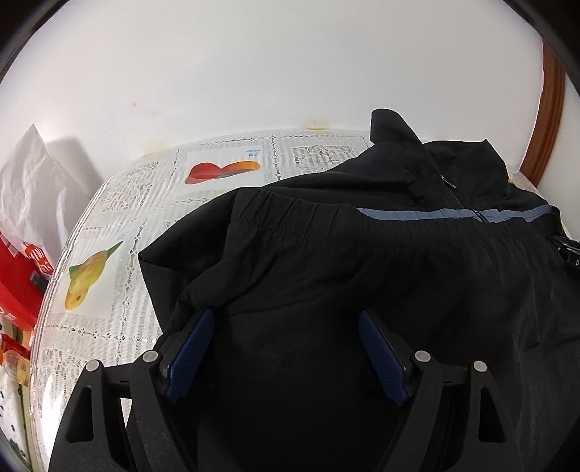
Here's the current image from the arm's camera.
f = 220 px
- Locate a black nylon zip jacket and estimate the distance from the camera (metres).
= 363,261, 0.11 metres
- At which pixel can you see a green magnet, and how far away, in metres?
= Can't see any green magnet
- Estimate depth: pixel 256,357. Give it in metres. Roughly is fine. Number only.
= 0.10
